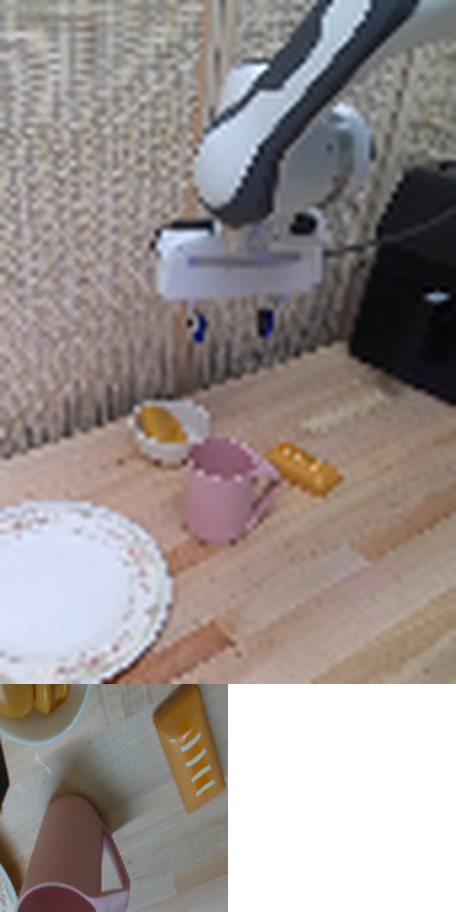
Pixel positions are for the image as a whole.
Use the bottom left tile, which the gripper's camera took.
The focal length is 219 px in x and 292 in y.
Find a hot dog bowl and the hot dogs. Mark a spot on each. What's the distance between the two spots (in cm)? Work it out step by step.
Hot dog bowl: pixel (39, 715), depth ≈ 19.8 cm
Hot dogs: pixel (39, 697), depth ≈ 19.2 cm
Offset in the image plane ≈ 1.0 cm
Depth offset = 19.8 − 19.2 = 0.6 cm
Distance = √(offset in the image plane² + depth offset²) = √(1.0² + 0.6²) = 1.2 cm
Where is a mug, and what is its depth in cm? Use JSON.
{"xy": [72, 857], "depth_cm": 19.2}
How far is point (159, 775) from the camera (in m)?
0.250
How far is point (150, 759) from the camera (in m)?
0.244
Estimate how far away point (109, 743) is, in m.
0.237
